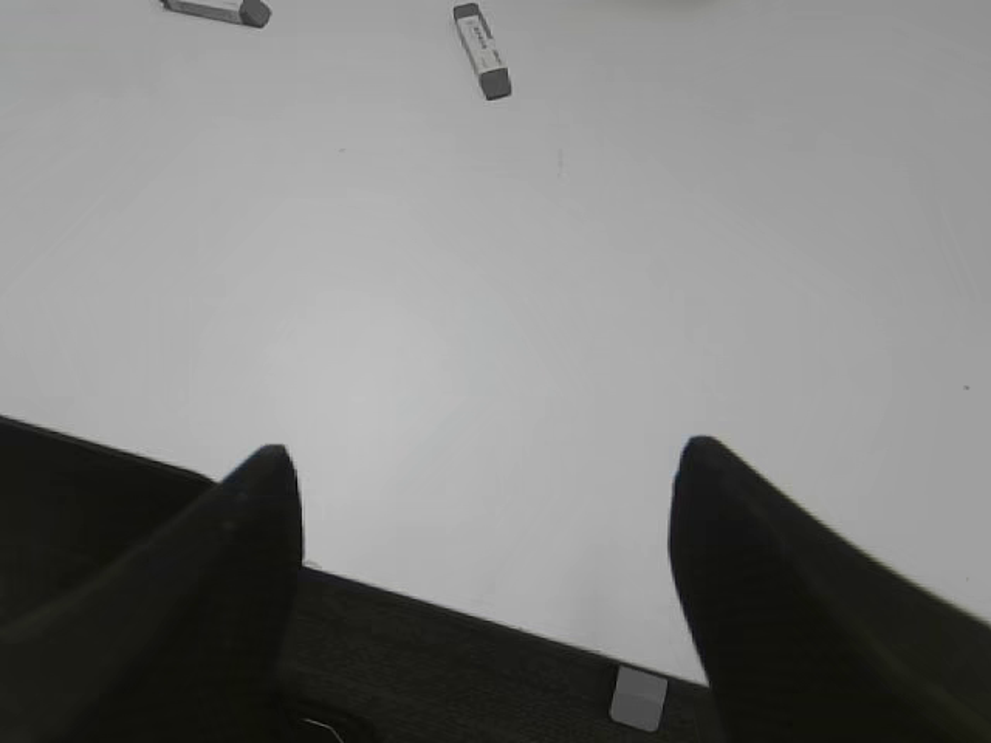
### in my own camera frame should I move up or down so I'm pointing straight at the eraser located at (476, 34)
Up.

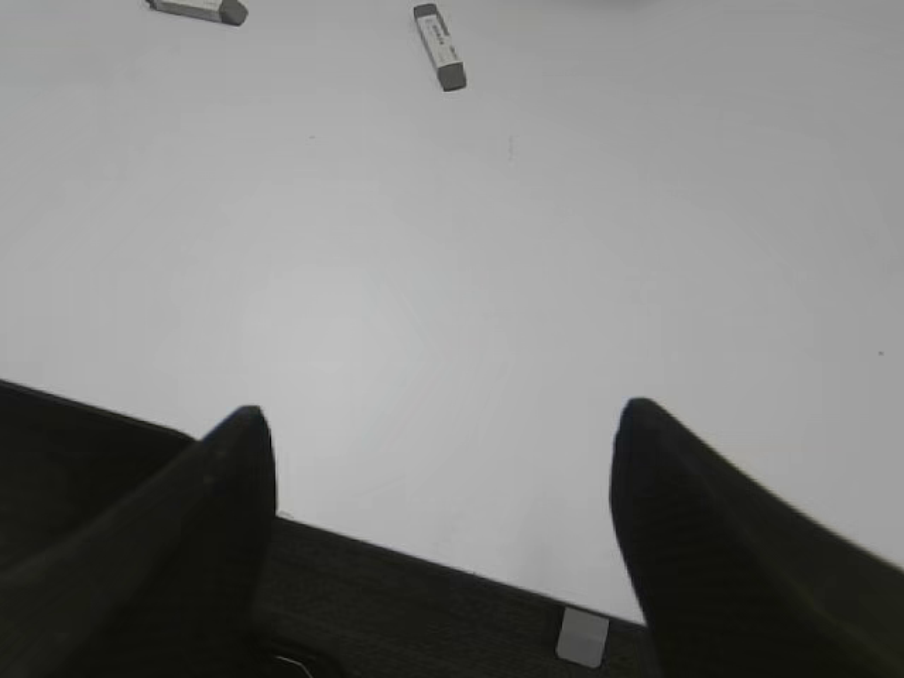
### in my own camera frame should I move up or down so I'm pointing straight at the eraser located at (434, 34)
Up.

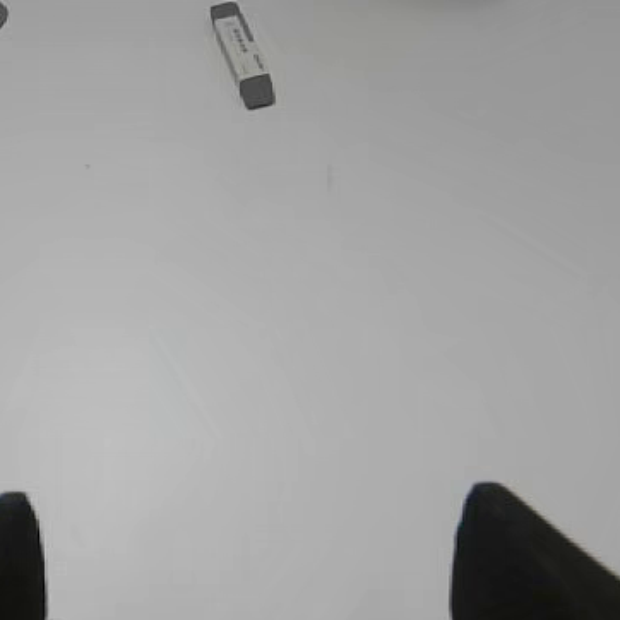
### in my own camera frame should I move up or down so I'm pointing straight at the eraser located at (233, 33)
Up.

